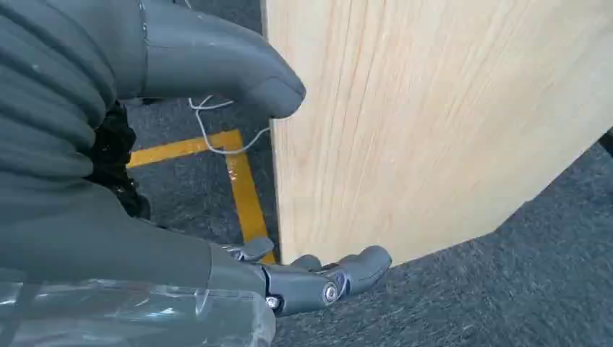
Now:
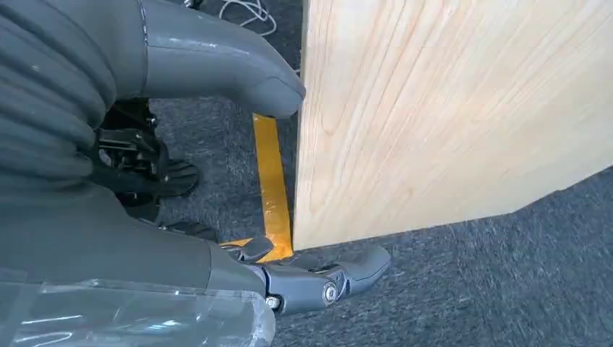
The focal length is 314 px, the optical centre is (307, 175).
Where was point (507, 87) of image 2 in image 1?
[450, 104]
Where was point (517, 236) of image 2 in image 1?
[503, 253]
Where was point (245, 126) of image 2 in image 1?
[223, 186]
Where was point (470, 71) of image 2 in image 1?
[415, 91]
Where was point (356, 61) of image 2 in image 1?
[314, 91]
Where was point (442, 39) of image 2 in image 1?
[384, 65]
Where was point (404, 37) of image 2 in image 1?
[351, 67]
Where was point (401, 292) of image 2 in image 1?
[403, 329]
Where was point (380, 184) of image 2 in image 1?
[360, 214]
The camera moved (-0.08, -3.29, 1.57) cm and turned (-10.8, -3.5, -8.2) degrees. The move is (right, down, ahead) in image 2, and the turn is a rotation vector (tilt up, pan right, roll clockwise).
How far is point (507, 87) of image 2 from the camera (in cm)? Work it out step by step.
In image 1: (450, 104)
Lens distortion: small
Without the rotation = (450, 104) rotated by (10.8, 3.5, 8.2) degrees = (497, 60)
Disparity in y = 60 - 87 = -27 px
Pixels from centre = 60 - 175 = -115 px
Depth = (focal length × move down - pixels from centre × move ahead) / disparity = (314 × (-3.29) - (-115) × 1.57) / (-27) = (-1033.06 - (-180.55)) / (-27) = -852.51 / (-27) = 31.6 cm
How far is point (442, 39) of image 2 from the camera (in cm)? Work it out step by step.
In image 1: (384, 65)
Lens distortion: small
Without the rotation = (384, 65) rotated by (10.8, 3.5, 8.2) degrees = (434, 6)
Disparity in y = 6 - 39 = -33 px
Pixels from centre = 6 - 175 = -169 px
Depth = (focal length × move down - pixels from centre × move ahead) / disparity = (314 × (-3.29) - (-169) × 1.57) / (-33) = (-1033.06 - (-265.33)) / (-33) = -767.73 / (-33) = 23.3 cm
